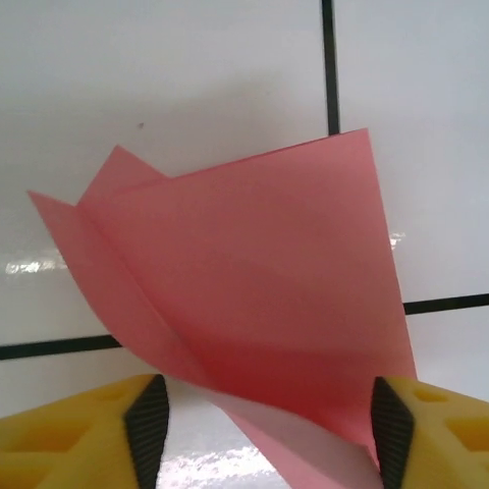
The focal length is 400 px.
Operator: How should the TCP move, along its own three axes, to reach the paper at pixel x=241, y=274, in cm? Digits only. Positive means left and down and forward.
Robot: [0.8, -1.5, 2.9]
